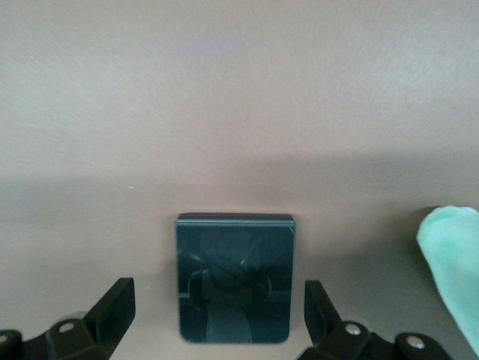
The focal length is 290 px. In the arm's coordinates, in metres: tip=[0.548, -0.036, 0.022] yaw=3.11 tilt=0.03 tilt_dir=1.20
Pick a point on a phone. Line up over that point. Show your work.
Phone: pixel (234, 277)
Where the gripper would land: (223, 274)
Gap right in the image ≈ 0.006 m
Gap up in the image ≈ -0.003 m
Image right, in the arm's axes = (cos(yaw), sin(yaw)) = (cos(3.11), sin(3.11)) = (-1.000, 0.032)
Image up, in the arm's axes = (-sin(yaw), cos(yaw)) = (-0.032, -1.000)
Move = gap right × image right + gap up × image up = 0.006 × (-1.000, 0.032) + (-0.003) × (-0.032, -1.000) = (-0.006, 0.003) m
Target = tip + move = (0.548, -0.036) + (-0.006, 0.003) = (0.542, -0.033) m
Length of the move = √((-0.006)² + 0.003²) = 0.007 m
Lined up already (within 0.02 m)? 0.007 < 0.02, so yes
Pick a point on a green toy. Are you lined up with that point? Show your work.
Green toy: pixel (455, 262)
Where the gripper would land: (223, 274)
Gap right in the image ≈ 0.125 m
Gap up in the image ≈ 0.017 m
Image right, in the arm's axes = (cos(yaw), sin(yaw)) = (cos(3.11), sin(3.11)) = (-1.000, 0.032)
Image up, in the arm's axes = (-sin(yaw), cos(yaw)) = (-0.032, -1.000)
Move = gap right × image right + gap up × image up = 0.125 × (-1.000, 0.032) + 0.017 × (-0.032, -1.000) = (-0.126, -0.013) m
Target = tip + move = (0.548, -0.036) + (-0.126, -0.013) = (0.422, -0.049) m
Length of the move = √((-0.126)² + (-0.013)²) = 0.127 m
Lined up (within 0.02 m)? 0.127 ≥ 0.02, so no
